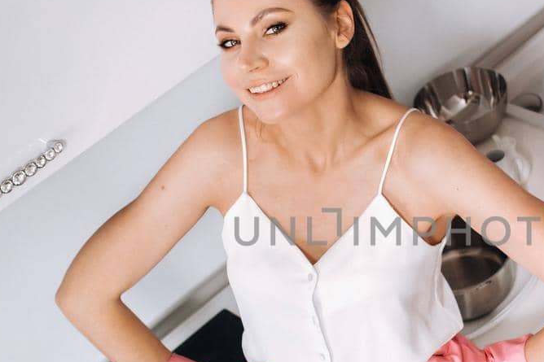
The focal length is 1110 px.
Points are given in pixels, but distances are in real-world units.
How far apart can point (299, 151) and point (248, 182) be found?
85 millimetres

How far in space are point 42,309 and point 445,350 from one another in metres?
0.73

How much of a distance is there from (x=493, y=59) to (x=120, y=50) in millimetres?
1086

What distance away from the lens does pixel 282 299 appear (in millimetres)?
1501

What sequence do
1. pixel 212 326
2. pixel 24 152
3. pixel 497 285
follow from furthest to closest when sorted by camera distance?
pixel 212 326 → pixel 497 285 → pixel 24 152

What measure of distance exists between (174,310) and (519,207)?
85cm

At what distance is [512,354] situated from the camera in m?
1.53

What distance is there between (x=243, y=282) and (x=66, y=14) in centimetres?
42

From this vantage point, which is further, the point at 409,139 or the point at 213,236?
the point at 213,236

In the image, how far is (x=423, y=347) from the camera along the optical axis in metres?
1.50

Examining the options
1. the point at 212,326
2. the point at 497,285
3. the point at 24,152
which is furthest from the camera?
the point at 212,326

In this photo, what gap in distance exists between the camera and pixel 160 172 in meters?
1.59

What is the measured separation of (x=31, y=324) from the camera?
75.6 inches

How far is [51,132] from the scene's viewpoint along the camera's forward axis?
1.42m

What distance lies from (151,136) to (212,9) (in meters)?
0.50

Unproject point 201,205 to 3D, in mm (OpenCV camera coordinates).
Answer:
(-99, 35, 1607)

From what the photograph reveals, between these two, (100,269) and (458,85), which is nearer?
(100,269)

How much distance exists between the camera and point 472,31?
2264mm

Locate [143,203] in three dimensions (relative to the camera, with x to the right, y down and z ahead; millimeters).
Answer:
(-178, 33, 1600)

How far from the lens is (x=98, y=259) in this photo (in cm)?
162

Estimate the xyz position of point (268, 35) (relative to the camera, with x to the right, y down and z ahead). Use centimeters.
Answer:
(0, -18, 142)

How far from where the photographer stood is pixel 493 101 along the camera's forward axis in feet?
6.89

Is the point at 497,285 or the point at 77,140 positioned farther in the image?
the point at 497,285
